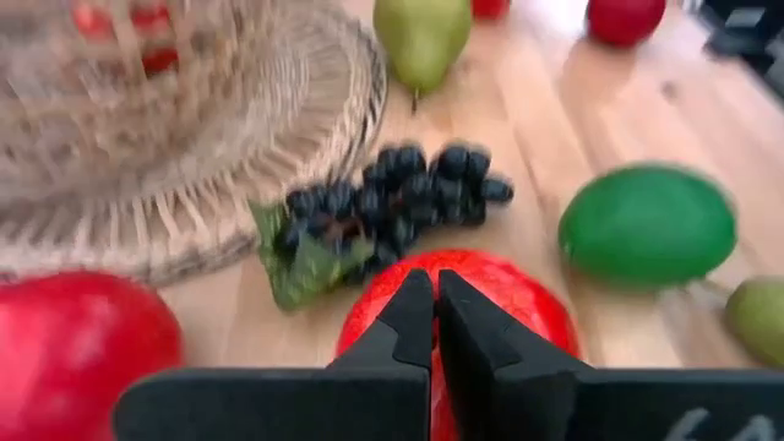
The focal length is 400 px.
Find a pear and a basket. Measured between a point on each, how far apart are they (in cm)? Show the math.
Pear: pixel (755, 305), depth ≈ 19.3 cm
Basket: pixel (120, 80), depth ≈ 18.0 cm
Difference across the image ≈ 32.1 cm
Depth difference = 19.3 - 18.0 = 1.3 cm
Distance = √(difference across the image² + depth difference²) = √(32.1² + 1.3²) = 32.1 cm
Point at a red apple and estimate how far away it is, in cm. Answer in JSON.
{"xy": [510, 288], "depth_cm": 11.0}
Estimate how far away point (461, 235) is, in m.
0.25
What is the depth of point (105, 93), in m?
0.18
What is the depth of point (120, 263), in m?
0.22
